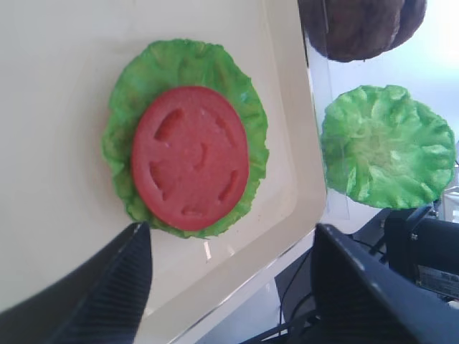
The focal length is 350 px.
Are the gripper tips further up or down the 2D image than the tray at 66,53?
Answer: Down.
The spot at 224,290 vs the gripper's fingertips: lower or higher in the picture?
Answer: Lower.
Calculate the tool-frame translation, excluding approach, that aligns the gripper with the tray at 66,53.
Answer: 8.5 centimetres left, then 5.3 centimetres up.
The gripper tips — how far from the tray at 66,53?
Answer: Approximately 13.4 centimetres.
